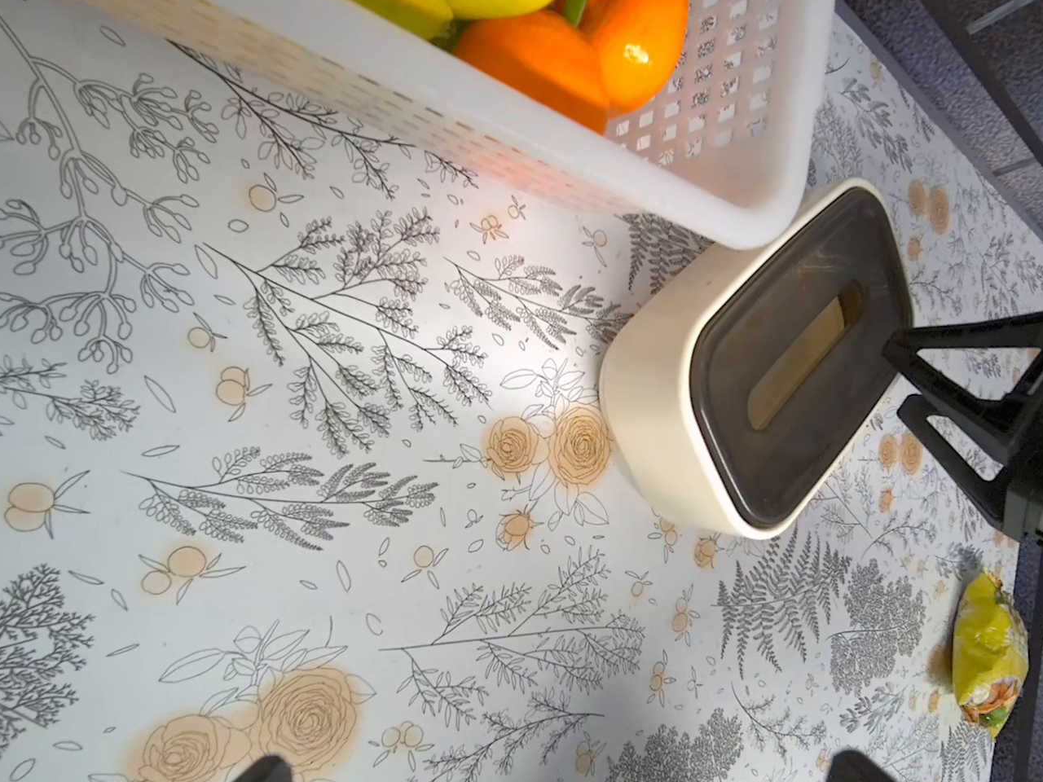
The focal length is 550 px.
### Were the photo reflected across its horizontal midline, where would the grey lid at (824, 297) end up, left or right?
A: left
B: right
B: right

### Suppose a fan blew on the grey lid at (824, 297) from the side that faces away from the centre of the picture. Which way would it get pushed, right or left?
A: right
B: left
B: left

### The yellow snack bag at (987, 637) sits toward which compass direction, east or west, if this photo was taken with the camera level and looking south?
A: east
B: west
B: west

